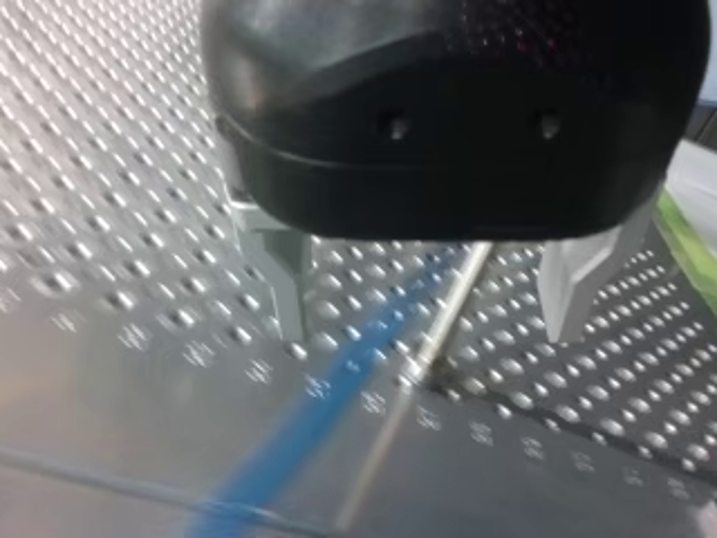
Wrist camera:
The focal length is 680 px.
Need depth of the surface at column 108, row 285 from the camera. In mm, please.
233
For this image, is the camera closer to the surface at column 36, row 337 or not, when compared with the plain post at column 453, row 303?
yes
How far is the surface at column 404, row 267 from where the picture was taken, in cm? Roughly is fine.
31
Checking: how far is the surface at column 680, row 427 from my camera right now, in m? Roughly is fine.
0.28
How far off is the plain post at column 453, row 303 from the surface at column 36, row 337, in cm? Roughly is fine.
13
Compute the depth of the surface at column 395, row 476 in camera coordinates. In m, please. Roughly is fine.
0.21
